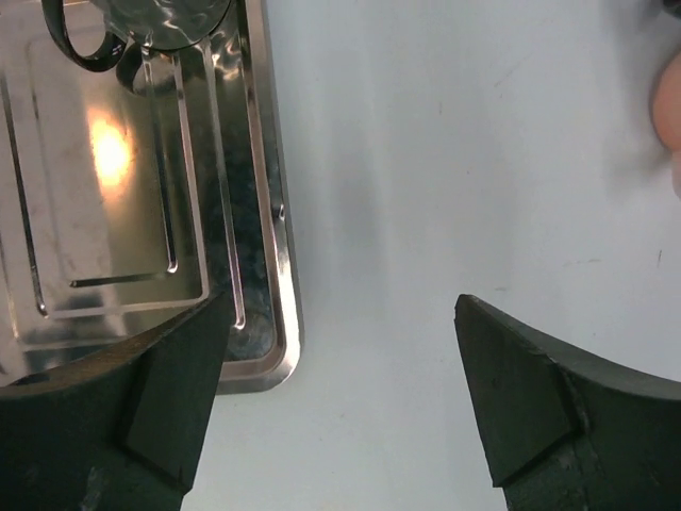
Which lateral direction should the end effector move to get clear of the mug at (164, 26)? right
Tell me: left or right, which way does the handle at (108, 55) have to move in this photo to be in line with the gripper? right
